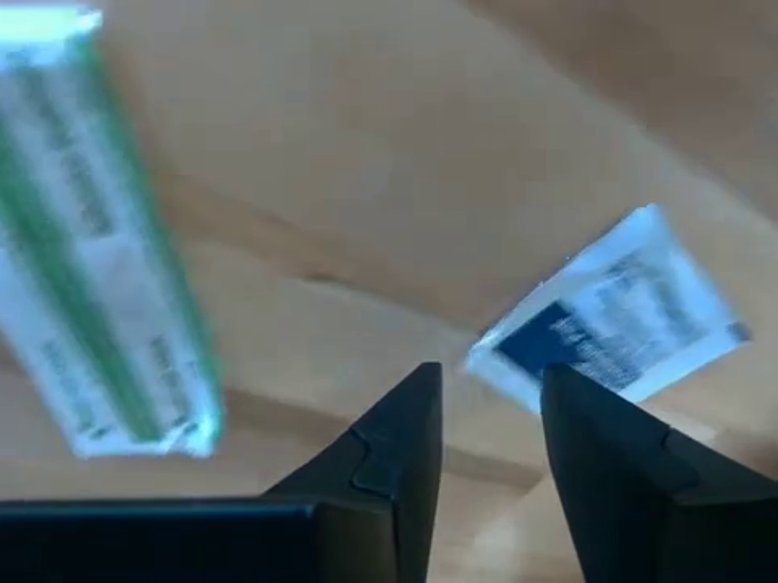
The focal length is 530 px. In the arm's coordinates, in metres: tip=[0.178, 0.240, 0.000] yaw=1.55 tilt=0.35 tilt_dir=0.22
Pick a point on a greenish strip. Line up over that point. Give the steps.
Greenish strip: pixel (59, 243)
Where the gripper would land: (488, 321)
Gap right in the image ~ -0.083 m
Gap up in the image ~ 0.029 m
Image right, in the arm's axes = (cos(yaw), sin(yaw)) = (cos(1.55), sin(1.55)) = (0.021, 1.000)
Image up, in the arm's axes = (-sin(yaw), cos(yaw)) = (-1.000, 0.021)
Move = gap right * image right + gap up * image up = -0.083 * (0.021, 1.000) + 0.029 * (-1.000, 0.021) = (-0.031, -0.082) m
Target = tip + move = (0.178, 0.240) + (-0.031, -0.082) = (0.147, 0.158) m
Length of the move = sqrt((-0.031)**2 + (-0.082)**2) = 0.088 m
Lined up before moving (within 0.02 m)? 0.088 >= 0.02, so no
